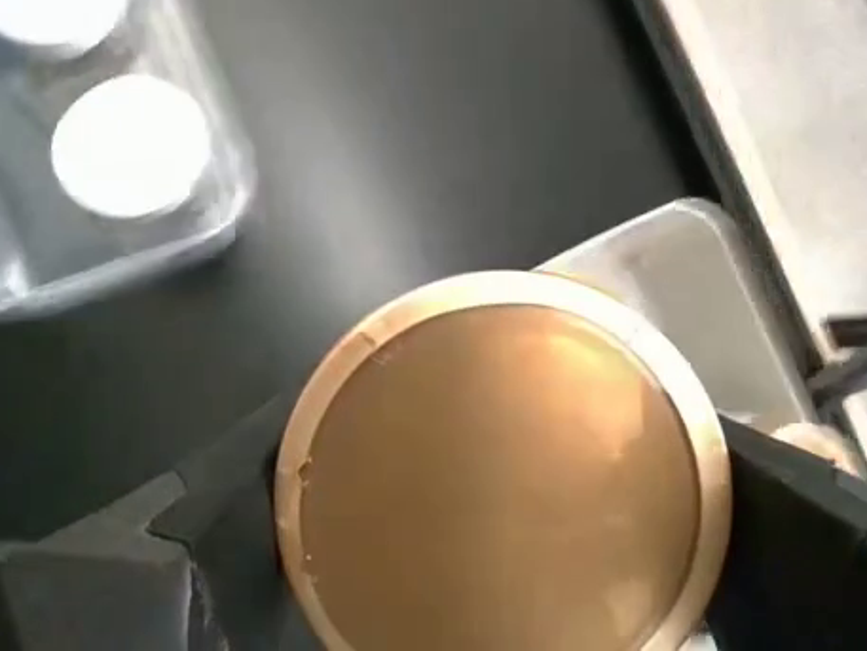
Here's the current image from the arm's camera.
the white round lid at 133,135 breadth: 0.048 metres
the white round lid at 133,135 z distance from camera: 0.206 metres
